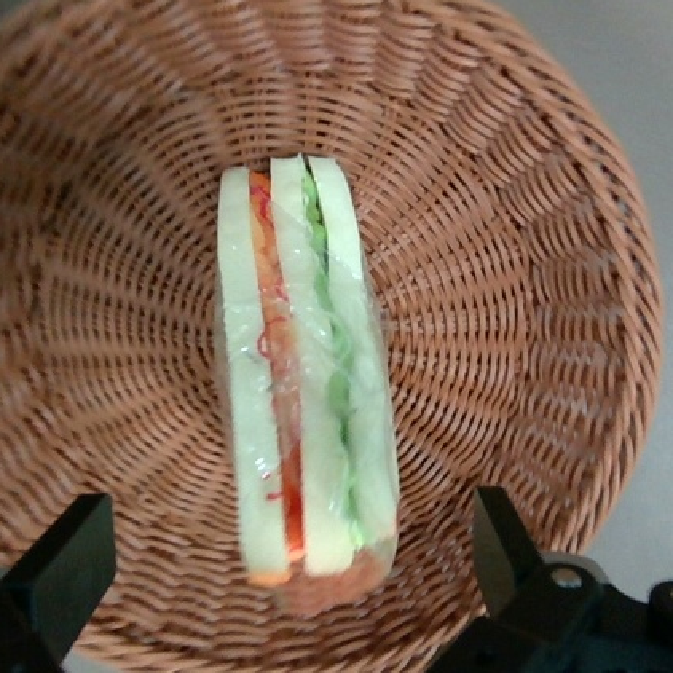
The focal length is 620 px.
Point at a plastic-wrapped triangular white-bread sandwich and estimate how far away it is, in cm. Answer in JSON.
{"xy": [300, 342], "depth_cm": 19.0}
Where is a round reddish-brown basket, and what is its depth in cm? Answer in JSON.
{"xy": [45, 267], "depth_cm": 26.0}
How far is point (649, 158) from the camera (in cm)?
28.3
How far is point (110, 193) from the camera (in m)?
0.26
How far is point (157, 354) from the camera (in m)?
0.27
